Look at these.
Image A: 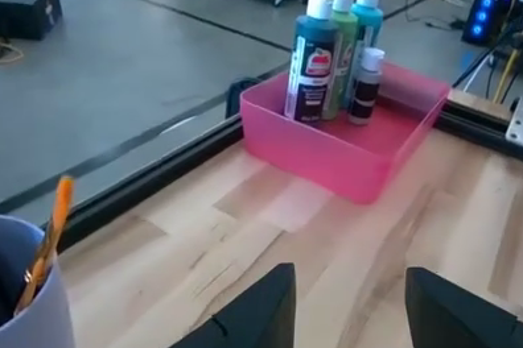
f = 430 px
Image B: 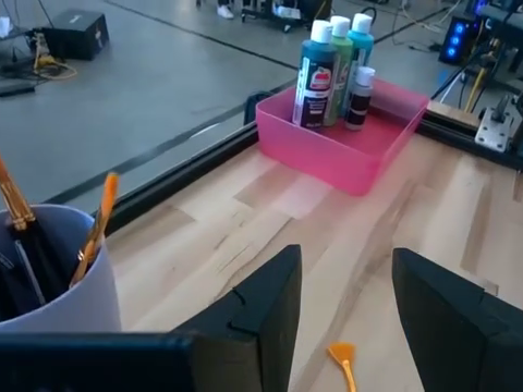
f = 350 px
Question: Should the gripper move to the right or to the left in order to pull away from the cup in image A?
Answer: right

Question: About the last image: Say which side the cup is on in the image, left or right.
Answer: left

